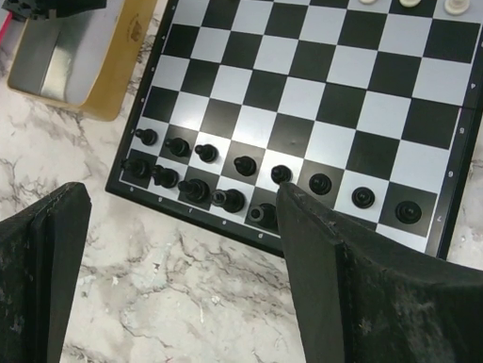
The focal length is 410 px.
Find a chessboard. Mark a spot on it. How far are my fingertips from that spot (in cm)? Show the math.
Where the fingertips would meet: at (180, 191), depth ≈ 14.9 cm
Chessboard: at (313, 89), depth ≈ 33.1 cm
Forward = object depth - fingertip depth = 33.1 - 14.9 = 18.2 cm
Right of the fingertips ≈ 10.2 cm
Down from the fingertips ≈ -5.9 cm
Straight-line distance = √(forward² + right² + down²) = √(18.2² + 10.2² + (-5.9)²) = 21.7 cm
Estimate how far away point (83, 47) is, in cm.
45.9
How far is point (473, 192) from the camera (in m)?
0.287
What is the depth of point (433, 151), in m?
0.288
